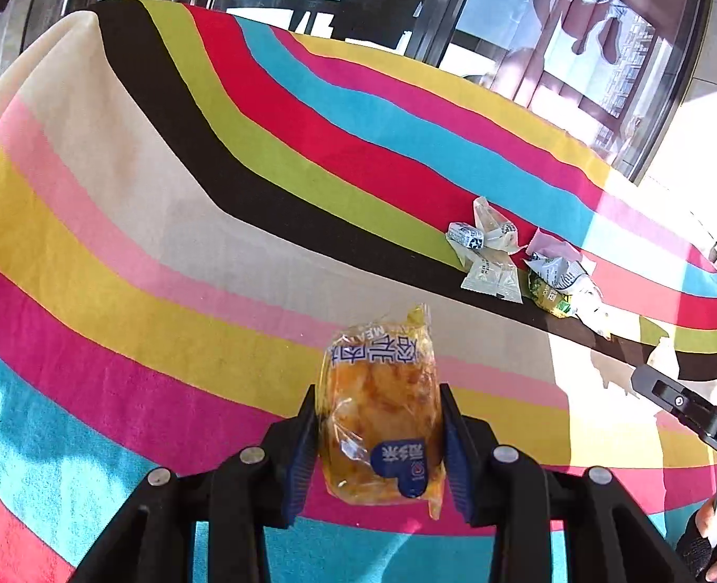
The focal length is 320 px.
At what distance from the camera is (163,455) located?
0.104 meters

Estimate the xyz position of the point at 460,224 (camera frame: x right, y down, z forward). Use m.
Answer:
(0.093, -0.063, 0.286)

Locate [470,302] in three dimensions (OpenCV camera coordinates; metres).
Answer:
(0.088, 0.008, 0.244)

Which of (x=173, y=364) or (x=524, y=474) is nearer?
(x=524, y=474)

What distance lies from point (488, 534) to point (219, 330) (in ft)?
0.555

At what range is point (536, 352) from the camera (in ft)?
0.726

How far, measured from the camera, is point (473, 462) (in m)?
0.068

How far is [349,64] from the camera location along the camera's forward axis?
1.036ft

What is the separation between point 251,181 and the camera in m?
0.233

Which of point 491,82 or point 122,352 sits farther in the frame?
point 491,82

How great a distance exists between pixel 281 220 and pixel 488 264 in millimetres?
169

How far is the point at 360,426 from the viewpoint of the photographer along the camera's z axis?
0.278 feet

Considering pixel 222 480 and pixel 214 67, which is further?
pixel 214 67

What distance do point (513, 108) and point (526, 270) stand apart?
209 millimetres

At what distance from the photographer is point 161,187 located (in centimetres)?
17.4

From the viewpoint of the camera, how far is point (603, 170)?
1.105 feet

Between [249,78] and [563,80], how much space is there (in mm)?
731

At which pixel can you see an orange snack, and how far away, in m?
(379, 414), 0.085 m
